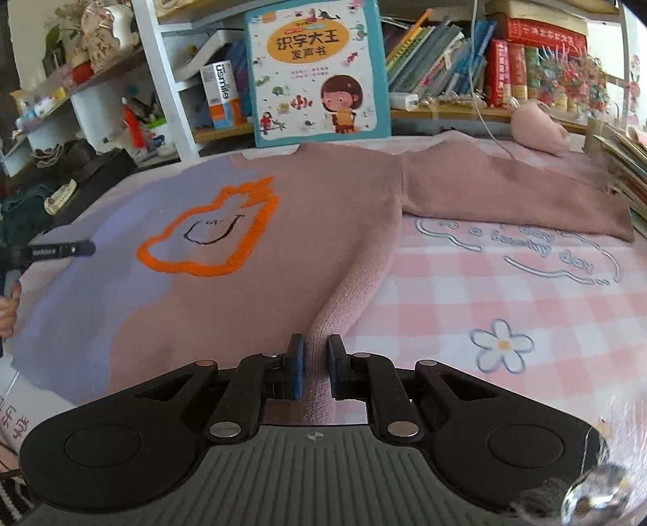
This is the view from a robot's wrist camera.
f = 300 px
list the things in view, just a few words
Sweater, checkered cloth, books, shelves, black gripper
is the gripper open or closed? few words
Slightly open, around the fabric
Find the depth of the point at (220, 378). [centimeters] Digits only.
8.2
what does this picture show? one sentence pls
A black gripper is at the near sleeve of a pink and lavender sweater laid on a pink checkered cloth, with shelves of books behind it.
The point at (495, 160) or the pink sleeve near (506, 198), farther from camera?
point at (495, 160)
